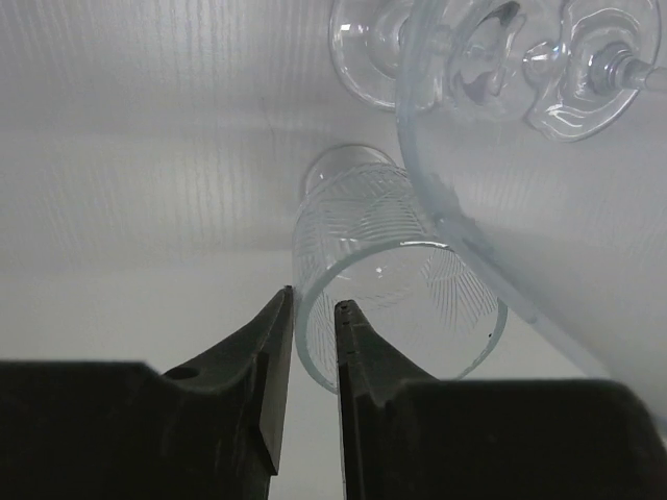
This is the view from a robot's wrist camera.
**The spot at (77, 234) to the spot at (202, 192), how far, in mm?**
73 millimeters

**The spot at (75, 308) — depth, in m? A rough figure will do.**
0.24 meters

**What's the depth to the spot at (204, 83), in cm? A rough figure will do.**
19 centimeters

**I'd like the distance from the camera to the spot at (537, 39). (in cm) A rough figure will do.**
19 centimeters

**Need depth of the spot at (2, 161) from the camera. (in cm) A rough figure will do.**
20 centimeters

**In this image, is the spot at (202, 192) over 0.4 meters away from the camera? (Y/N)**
N

